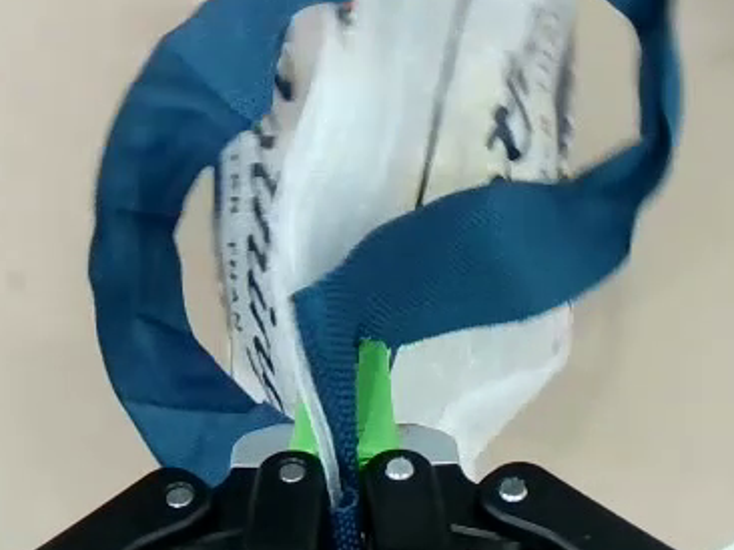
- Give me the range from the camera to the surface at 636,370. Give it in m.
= 0.440
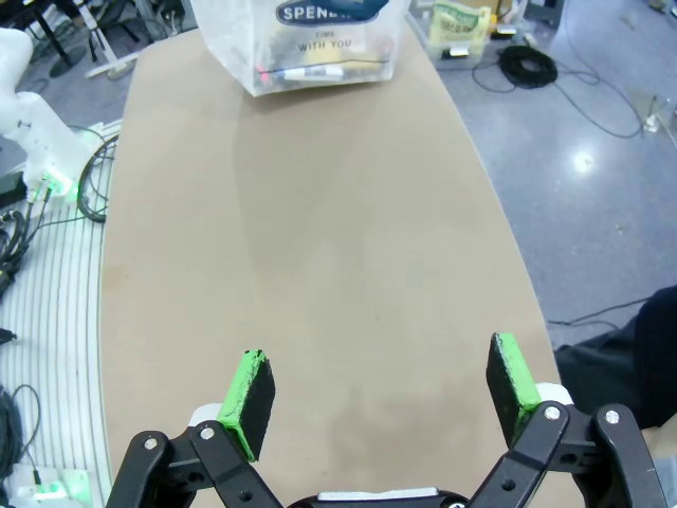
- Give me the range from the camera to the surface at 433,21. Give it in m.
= 1.606
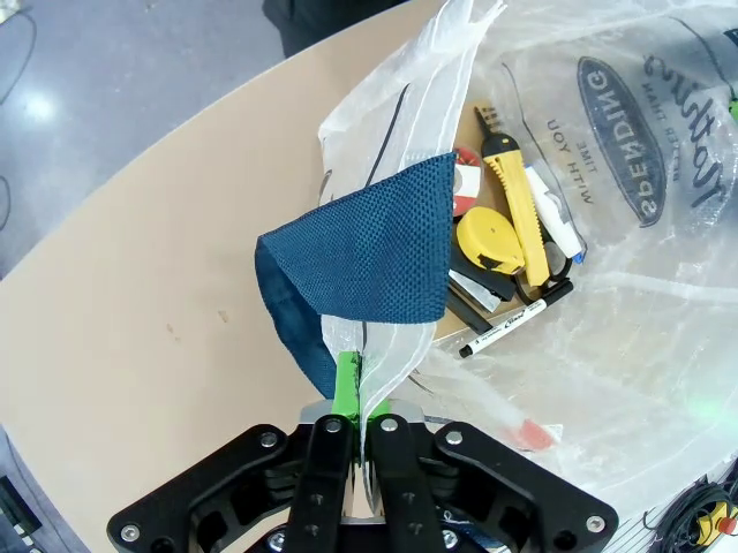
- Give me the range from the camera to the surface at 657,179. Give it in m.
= 0.250
